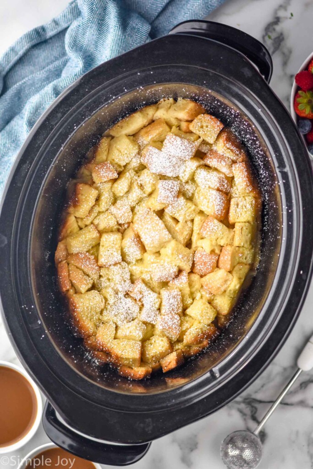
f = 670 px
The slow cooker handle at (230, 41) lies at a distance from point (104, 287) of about 27 centimeters.
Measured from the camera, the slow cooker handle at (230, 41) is 61 centimeters away.
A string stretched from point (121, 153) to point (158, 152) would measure 4 centimeters.
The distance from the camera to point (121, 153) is 66 centimeters.
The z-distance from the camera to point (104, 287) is 67 centimeters.
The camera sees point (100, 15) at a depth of 70 centimeters.
